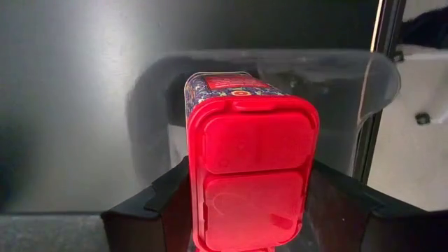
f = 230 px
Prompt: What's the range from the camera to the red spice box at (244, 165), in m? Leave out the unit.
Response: 0.084

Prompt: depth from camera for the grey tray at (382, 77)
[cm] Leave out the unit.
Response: 21.0

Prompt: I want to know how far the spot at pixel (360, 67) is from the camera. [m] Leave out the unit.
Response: 0.204

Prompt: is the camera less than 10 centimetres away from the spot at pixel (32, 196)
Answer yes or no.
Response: no

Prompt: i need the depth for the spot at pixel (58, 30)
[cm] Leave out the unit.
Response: 15.8

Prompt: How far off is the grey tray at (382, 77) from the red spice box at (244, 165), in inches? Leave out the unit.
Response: 7.8

